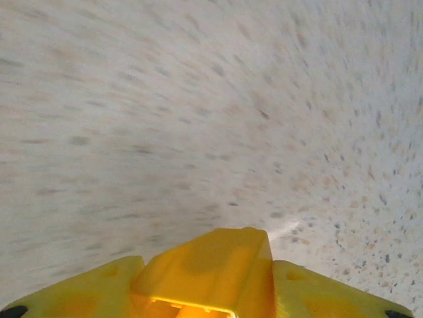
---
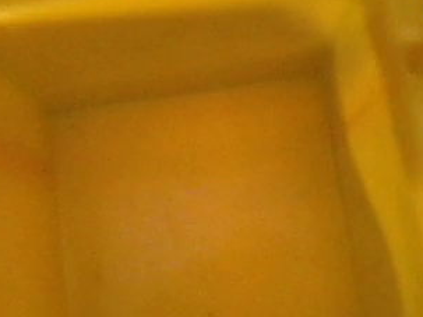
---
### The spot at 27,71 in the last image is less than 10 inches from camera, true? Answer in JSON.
{"answer": true}

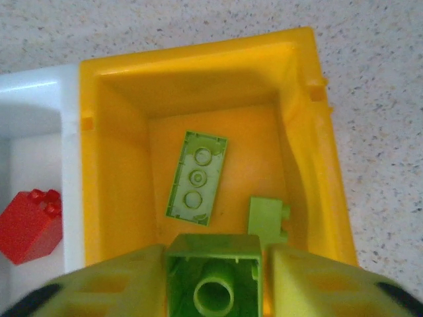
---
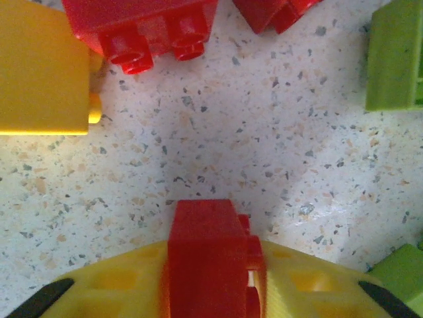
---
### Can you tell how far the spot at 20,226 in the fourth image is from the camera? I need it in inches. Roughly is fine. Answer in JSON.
{"answer_in": 3}

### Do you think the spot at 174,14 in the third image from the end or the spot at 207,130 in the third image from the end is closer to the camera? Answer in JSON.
{"answer": "spot at 174,14 in the third image from the end"}

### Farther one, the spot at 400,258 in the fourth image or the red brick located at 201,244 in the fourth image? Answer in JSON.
{"answer": "spot at 400,258 in the fourth image"}

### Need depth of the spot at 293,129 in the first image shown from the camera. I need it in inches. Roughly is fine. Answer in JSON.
{"answer_in": 5}

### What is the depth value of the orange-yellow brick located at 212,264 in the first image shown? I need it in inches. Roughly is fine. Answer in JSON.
{"answer_in": 3}

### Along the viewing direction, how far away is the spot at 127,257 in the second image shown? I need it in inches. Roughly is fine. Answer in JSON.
{"answer_in": 7}

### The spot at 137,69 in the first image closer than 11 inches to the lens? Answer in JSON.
{"answer": true}

